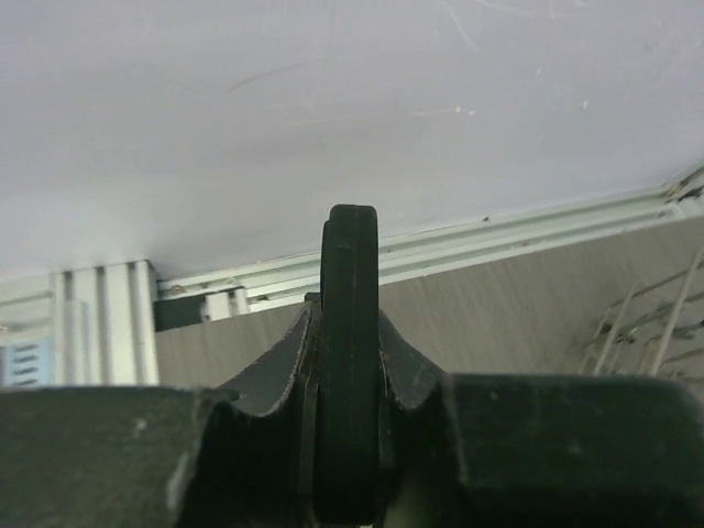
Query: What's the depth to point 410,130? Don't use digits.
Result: Thirty-six centimetres.
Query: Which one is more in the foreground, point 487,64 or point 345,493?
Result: Point 345,493.
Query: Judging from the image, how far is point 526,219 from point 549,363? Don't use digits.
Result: Twenty centimetres.
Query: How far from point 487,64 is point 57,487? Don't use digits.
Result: Thirty-five centimetres.
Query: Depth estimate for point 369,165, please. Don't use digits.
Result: Thirty-nine centimetres.
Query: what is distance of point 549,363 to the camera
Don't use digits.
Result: Forty-five centimetres.
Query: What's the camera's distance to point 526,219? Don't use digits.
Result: Fifty-six centimetres.
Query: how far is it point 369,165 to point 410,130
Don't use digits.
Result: Five centimetres.
